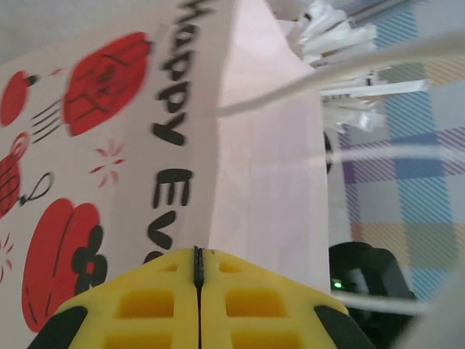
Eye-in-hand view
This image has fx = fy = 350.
| gripper approach distance the paper bag @ 83,161 (cm) | 7.5 |
| sideways alignment to the paper bag @ 83,161 (cm) | left 5.4 |
